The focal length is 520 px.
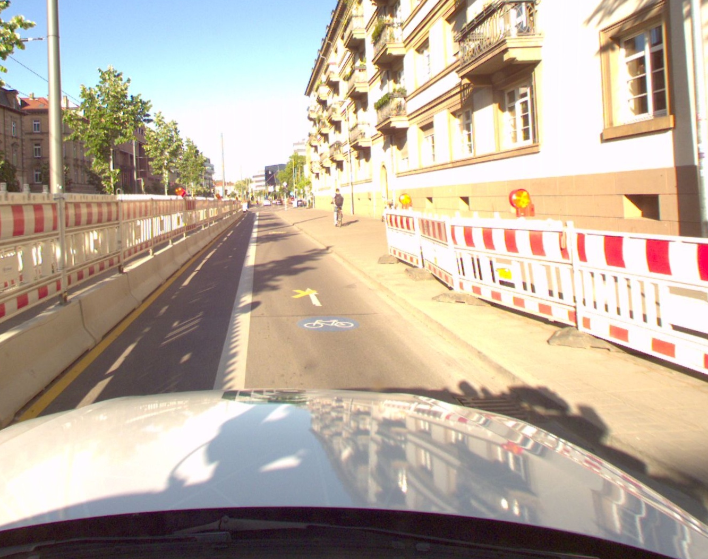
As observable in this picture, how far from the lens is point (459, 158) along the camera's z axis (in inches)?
681

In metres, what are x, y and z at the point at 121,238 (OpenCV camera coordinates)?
(-3.30, -0.53, 6.87)

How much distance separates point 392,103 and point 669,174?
17.3m

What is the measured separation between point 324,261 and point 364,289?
132 inches

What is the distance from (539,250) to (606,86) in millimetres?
6049

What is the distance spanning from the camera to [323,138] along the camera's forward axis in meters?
52.8

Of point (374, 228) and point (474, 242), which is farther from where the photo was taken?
point (374, 228)

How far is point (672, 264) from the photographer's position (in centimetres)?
429

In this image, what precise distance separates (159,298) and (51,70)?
292 inches

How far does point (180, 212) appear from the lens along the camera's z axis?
40.5 feet

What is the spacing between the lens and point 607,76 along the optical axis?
10.1 m

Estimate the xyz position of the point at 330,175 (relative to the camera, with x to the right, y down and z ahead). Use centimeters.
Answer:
(-244, -1006, 5082)

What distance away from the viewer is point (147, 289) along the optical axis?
772 cm

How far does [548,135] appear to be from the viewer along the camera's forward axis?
40.0 feet

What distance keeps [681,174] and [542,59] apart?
14.9 feet

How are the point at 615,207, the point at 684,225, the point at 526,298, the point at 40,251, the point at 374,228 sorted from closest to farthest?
the point at 40,251
the point at 526,298
the point at 684,225
the point at 615,207
the point at 374,228

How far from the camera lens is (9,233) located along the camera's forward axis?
12.0ft

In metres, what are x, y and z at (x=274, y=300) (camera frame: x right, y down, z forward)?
(-1.17, 0.31, 7.49)

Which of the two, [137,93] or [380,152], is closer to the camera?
[137,93]

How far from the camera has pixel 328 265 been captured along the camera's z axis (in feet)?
37.1

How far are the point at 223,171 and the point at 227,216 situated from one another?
114ft

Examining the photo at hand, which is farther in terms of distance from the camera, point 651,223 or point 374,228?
point 374,228

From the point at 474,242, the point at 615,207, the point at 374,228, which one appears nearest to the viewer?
the point at 474,242
